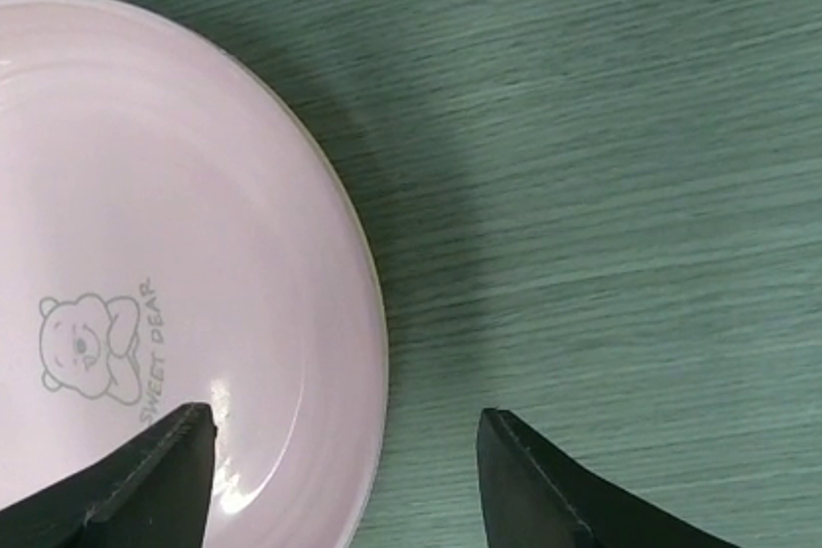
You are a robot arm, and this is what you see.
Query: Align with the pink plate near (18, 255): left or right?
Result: left
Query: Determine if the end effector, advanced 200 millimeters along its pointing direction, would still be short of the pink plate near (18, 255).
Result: no
